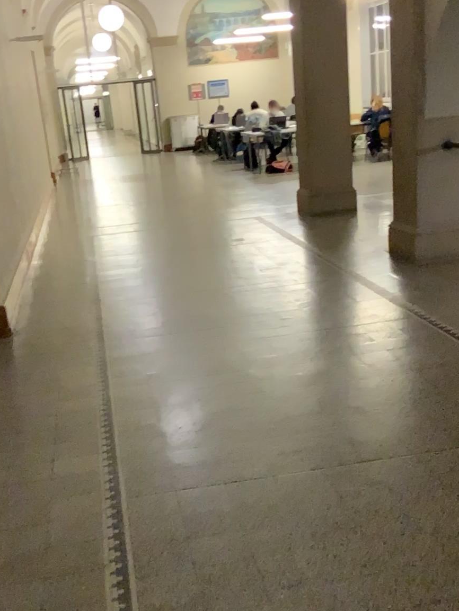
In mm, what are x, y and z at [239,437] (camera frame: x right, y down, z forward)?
(47, 598, 3768)

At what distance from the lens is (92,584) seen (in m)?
2.70

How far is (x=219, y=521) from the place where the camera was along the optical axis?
3.03 meters

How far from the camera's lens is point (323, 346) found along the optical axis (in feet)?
16.3

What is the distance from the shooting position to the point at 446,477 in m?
3.22

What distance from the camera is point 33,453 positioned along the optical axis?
3.79m

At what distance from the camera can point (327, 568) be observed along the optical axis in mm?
2661

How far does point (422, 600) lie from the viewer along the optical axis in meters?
2.45

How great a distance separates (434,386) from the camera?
4.19 meters

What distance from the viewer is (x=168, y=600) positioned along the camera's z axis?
2.56 meters
